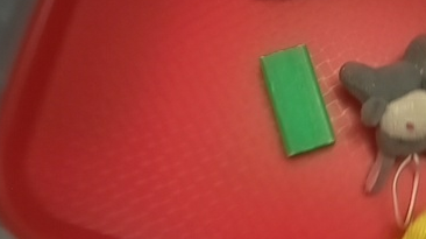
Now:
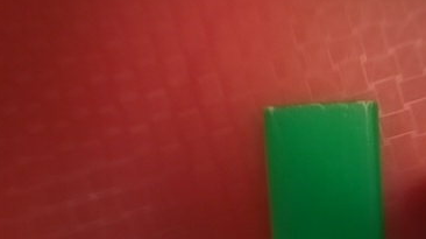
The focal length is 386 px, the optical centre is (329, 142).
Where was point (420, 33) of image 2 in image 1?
[319, 16]
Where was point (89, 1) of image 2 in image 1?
[162, 37]
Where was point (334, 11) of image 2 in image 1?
[279, 16]
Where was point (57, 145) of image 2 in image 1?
[158, 106]
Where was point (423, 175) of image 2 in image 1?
[337, 76]
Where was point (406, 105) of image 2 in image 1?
[321, 48]
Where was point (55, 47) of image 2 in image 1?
[149, 61]
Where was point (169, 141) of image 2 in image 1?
[215, 90]
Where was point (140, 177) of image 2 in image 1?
[204, 110]
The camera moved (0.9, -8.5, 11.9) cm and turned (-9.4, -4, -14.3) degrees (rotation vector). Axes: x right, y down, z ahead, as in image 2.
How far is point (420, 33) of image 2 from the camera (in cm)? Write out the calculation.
Match in image 1: (319, 16)
Lens distortion: small
Corrected for the turn = (319, 16) rotated by (9.4, 4, 14.3) degrees = (388, -54)
Shift in y = -54 - 33 = -87 px
Pixels from centre = -54 - 142 = -196 px
Depth = (focal length * move down - pixels from centre * move ahead) / shift = (386 * (-8.5) - (-196) * 11.9) / (-87) = (-3281 - (-2332.4)) / (-87) = -948.6 / (-87) = 10.9 cm
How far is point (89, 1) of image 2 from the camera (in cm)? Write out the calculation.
Match in image 1: (162, 37)
Lens distortion: too large to triangulate
Depth by eye ≈ 11.4 cm
